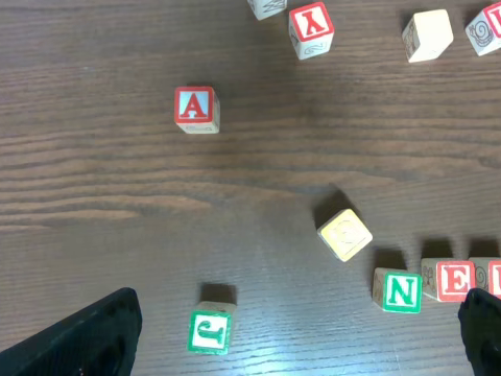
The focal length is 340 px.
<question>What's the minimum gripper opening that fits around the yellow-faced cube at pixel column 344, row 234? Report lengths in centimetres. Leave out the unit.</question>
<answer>3.1</answer>
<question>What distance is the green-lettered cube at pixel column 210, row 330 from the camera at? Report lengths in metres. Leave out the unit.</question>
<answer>0.248</answer>
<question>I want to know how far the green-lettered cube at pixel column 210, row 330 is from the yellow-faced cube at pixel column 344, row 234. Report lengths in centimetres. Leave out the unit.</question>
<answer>12.2</answer>
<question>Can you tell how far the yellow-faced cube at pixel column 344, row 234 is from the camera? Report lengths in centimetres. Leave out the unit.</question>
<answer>26.1</answer>
